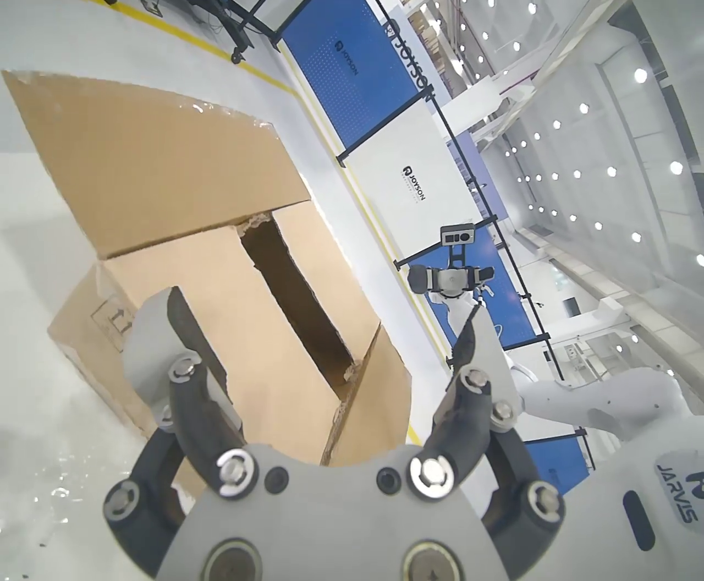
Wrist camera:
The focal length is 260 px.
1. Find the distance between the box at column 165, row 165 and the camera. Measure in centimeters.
19.4 cm.
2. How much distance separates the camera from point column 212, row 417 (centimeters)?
6.8 cm.
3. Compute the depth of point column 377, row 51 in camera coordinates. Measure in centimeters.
245.5 cm.
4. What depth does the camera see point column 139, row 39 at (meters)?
1.249 m.
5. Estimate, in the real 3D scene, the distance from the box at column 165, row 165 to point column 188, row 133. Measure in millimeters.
49 mm.
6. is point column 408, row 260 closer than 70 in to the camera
No.
